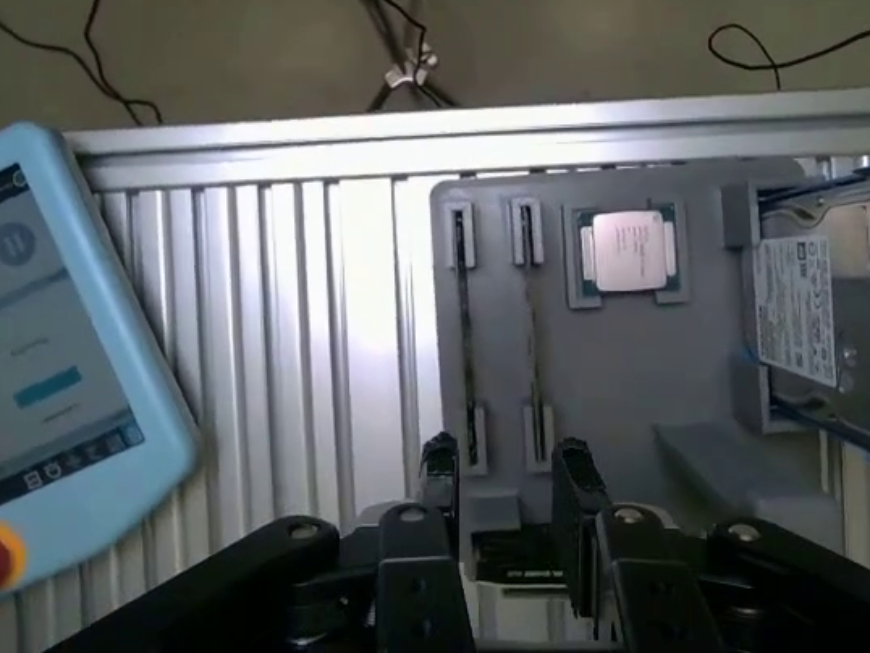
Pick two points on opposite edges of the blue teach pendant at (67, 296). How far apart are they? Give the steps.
Actual size ≈ 23.0 cm
Edge pixels: (67, 143), (67, 568)
Size in pixels = 568 - 143 = 425 px
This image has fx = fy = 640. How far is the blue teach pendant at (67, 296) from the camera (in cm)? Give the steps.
Depth = focal length * actual size / size in pixels = 640 * 23.0 / 425 = 34.6 cm
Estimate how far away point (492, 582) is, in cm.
28.3
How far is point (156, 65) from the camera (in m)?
1.247
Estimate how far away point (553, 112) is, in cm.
36.1
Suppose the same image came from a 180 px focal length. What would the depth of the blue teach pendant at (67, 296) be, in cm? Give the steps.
Depth = focal length * actual size / size in pixels = 180 * 23.0 / 425 = 9.7 cm
